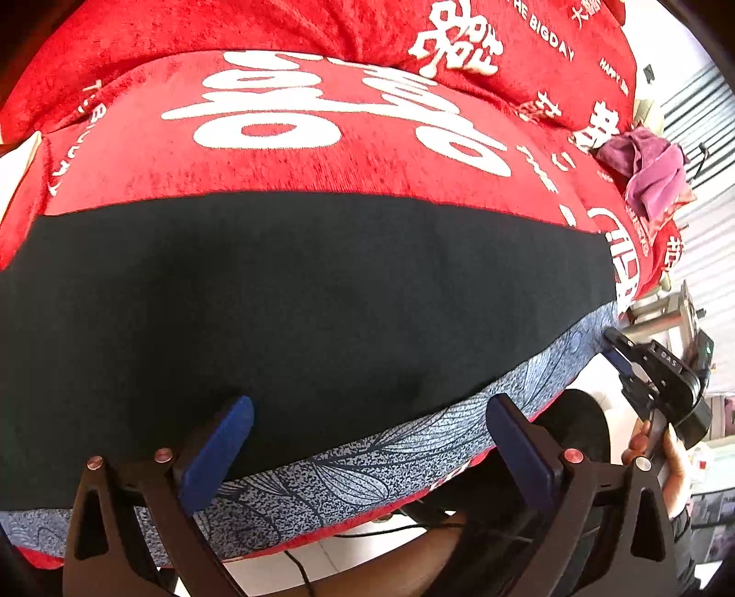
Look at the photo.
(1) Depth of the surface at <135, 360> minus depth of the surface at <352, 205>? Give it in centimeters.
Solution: -5.6 centimeters
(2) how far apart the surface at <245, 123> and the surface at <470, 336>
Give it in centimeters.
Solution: 23.0 centimeters
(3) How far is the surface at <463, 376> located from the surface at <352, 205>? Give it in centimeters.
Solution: 11.5 centimeters
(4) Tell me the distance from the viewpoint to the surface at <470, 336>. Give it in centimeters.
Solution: 16.1 centimeters
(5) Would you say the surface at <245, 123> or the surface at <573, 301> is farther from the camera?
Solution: the surface at <573, 301>
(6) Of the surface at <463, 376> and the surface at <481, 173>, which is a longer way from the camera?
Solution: the surface at <481, 173>
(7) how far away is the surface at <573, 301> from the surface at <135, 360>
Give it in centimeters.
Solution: 32.8 centimeters
